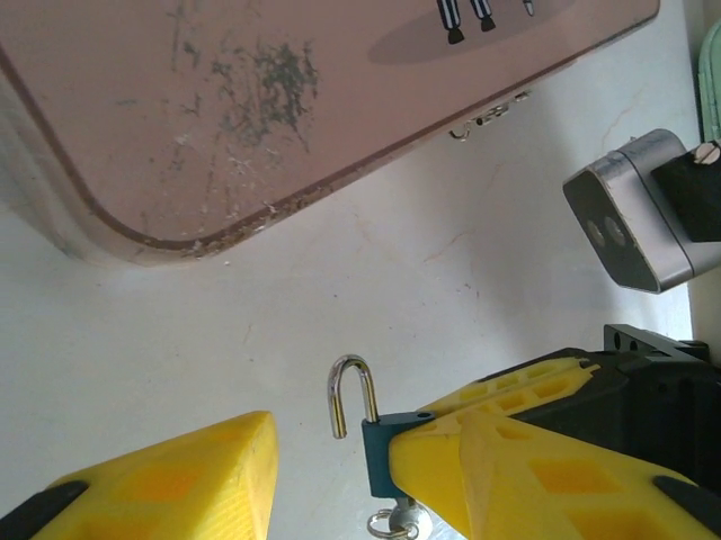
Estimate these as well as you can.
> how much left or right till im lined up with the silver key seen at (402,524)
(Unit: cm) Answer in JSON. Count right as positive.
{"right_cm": 1.2}
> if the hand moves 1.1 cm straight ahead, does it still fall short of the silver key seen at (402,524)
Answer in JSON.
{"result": true}
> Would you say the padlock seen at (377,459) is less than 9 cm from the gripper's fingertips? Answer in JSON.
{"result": true}
